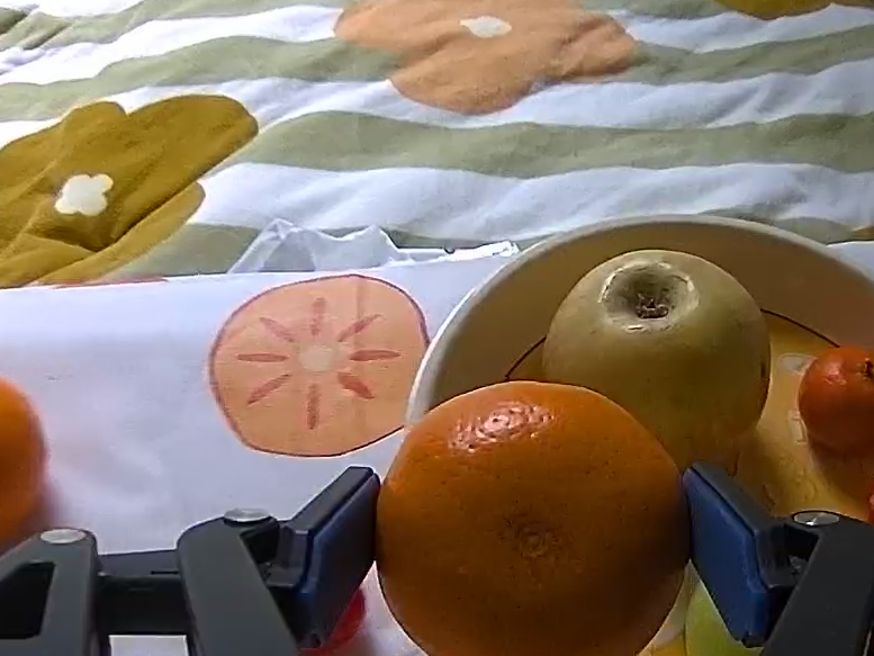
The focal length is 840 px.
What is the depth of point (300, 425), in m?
0.277
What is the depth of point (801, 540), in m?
0.104
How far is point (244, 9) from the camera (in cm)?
80.9
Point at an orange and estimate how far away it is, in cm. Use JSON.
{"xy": [532, 510], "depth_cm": 12.2}
